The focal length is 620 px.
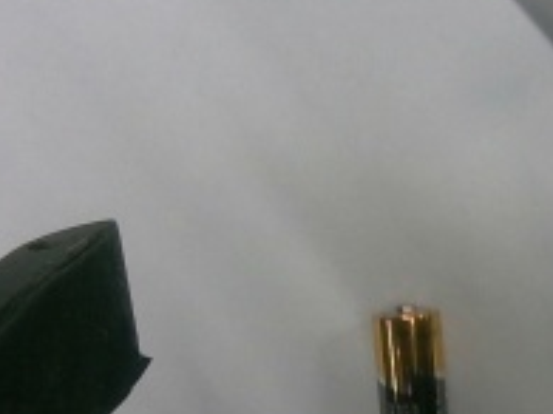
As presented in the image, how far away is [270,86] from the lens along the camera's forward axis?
14.0cm

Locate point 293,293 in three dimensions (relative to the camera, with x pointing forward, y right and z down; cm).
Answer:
(13.6, 0.4, 1.9)

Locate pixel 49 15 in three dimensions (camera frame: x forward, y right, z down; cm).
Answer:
(15.2, -4.9, -4.2)

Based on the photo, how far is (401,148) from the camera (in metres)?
0.132

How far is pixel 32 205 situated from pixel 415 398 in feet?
0.313

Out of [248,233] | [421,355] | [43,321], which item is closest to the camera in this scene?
[43,321]

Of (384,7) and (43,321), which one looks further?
(384,7)

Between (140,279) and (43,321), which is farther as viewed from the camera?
(140,279)

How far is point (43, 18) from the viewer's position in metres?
0.153

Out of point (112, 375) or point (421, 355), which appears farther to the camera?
point (421, 355)

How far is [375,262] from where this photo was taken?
0.132m

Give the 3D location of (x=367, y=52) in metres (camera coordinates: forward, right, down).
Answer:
(0.135, 0.020, -0.033)

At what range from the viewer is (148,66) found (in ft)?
0.480

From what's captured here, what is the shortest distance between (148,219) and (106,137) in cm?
2.1

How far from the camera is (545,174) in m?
0.125

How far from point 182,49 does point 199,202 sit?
0.112 ft

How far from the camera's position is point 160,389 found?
141 millimetres

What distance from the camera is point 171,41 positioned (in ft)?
0.478

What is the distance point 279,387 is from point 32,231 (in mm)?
66

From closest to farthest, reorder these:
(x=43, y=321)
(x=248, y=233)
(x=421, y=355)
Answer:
(x=43, y=321)
(x=421, y=355)
(x=248, y=233)

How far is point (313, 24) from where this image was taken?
138 mm

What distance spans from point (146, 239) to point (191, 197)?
1.4cm
